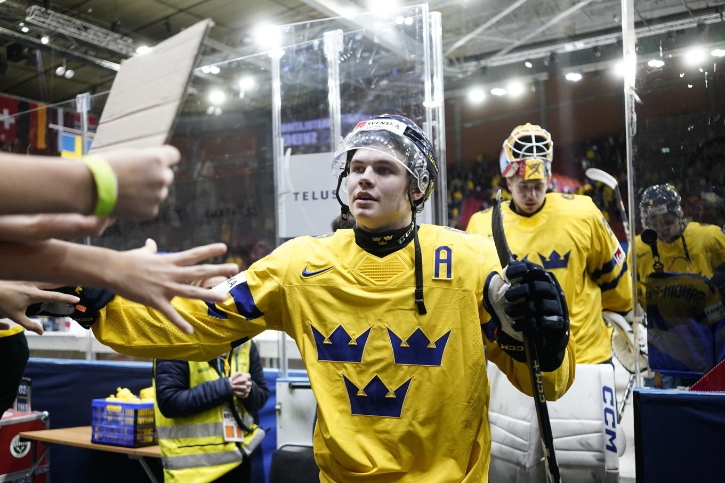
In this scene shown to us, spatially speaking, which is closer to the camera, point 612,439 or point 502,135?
point 612,439

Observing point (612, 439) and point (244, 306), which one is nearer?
point (244, 306)

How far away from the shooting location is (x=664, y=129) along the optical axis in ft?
8.79

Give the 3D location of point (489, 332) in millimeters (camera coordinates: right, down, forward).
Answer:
(380, 272, 2055)

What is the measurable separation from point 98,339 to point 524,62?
1179 centimetres

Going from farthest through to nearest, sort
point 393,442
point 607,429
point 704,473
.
point 607,429
point 704,473
point 393,442

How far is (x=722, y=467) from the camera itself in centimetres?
242

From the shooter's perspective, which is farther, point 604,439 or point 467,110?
point 467,110

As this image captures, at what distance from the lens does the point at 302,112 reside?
4.37 metres

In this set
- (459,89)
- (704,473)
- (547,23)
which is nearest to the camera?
(704,473)

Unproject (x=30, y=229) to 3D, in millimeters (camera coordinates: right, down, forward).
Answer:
(-576, -21, 1189)

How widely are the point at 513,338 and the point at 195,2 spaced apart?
7.43 meters

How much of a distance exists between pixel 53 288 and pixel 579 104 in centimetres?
1214

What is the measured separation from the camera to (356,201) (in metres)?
2.16

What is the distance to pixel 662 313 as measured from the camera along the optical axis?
271cm

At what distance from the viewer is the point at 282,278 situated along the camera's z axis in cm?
213

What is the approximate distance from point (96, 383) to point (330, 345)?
12.1 feet

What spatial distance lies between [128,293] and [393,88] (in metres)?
3.05

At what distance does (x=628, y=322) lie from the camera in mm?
4137

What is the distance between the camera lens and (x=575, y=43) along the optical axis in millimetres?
11391

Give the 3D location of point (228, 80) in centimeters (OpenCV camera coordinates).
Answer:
(-125, -150, 643)

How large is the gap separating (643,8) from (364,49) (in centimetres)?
187

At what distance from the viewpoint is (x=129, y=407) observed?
13.5 feet
